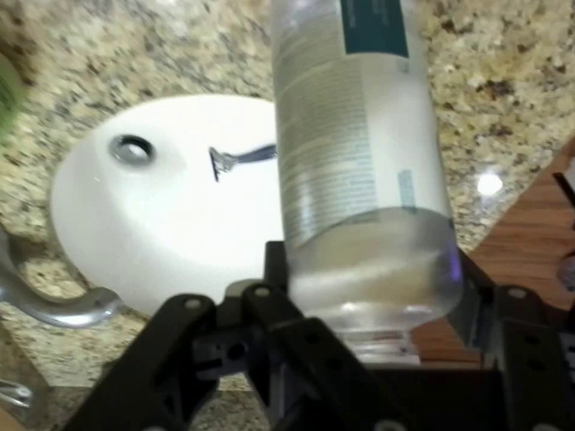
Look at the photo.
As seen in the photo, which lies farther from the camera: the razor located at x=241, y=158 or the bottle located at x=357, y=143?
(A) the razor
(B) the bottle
A
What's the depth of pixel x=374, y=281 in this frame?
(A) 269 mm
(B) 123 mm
B
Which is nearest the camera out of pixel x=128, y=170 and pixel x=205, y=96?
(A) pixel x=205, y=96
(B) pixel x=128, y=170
A
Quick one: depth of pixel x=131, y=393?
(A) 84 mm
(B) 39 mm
A
